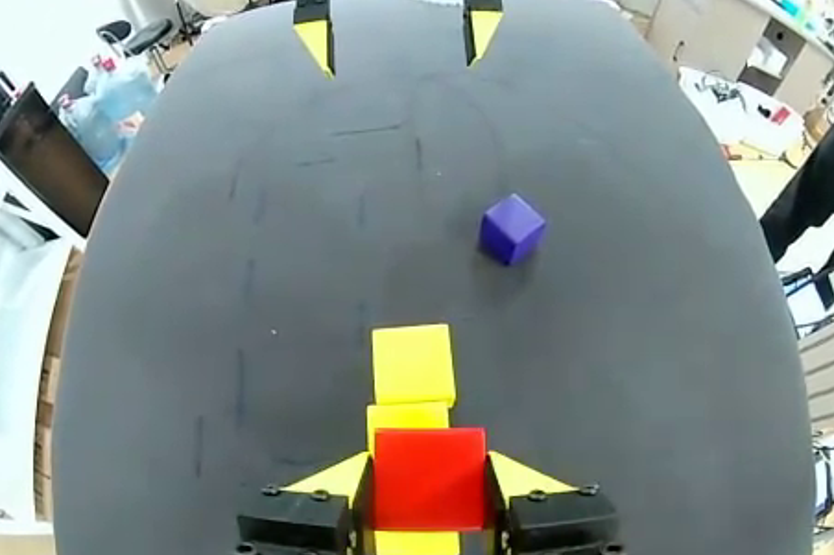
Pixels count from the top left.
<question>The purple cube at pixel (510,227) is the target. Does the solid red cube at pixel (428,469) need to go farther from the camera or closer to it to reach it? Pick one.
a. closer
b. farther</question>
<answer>b</answer>
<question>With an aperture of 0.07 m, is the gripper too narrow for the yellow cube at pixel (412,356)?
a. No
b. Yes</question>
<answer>a</answer>
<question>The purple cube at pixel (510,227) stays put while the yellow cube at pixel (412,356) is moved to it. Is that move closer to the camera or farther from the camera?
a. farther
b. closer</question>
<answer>a</answer>
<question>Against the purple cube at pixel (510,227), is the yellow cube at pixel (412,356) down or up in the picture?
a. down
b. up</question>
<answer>a</answer>
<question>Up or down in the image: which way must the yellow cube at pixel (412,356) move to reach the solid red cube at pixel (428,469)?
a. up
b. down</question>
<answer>b</answer>
